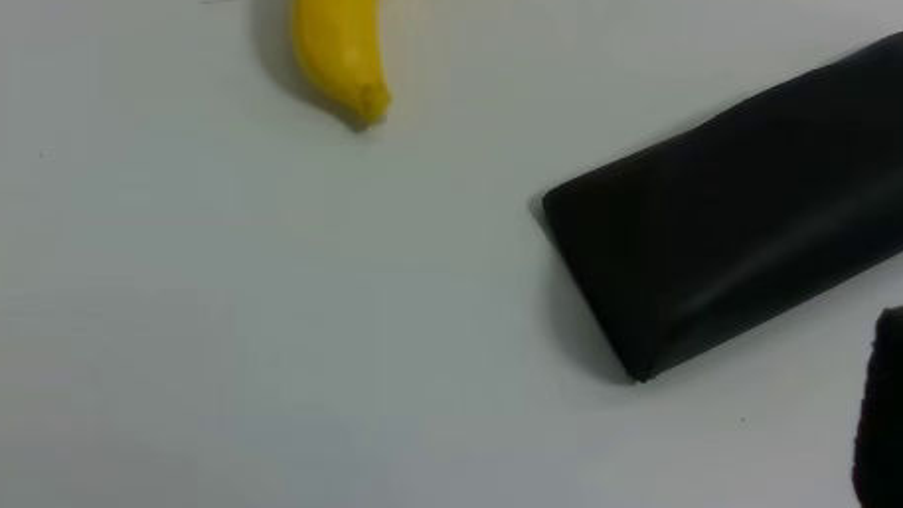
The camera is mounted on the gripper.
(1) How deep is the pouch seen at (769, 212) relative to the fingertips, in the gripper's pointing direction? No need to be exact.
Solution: 23 cm
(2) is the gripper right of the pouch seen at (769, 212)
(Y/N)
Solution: N
